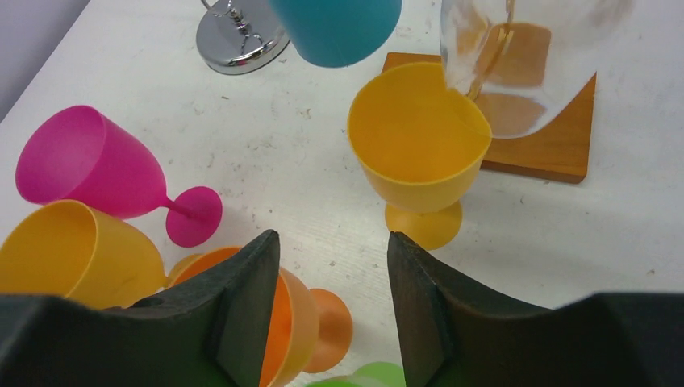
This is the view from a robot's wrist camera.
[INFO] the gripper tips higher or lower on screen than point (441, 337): higher
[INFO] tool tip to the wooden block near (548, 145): 10.8 in
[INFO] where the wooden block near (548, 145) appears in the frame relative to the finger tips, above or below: above
